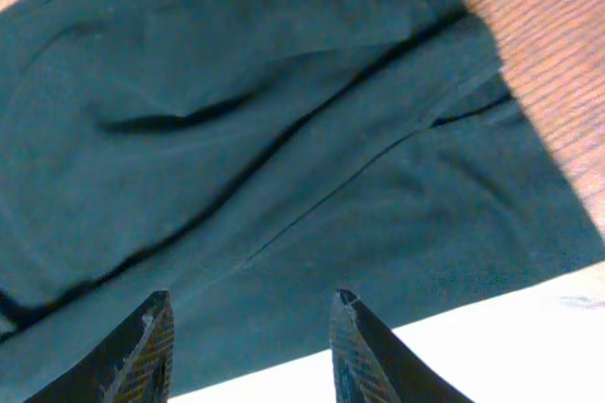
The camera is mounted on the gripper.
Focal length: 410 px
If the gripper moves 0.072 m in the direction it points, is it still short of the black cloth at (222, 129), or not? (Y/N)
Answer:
Y
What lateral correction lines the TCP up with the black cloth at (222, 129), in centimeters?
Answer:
left 1.9 cm
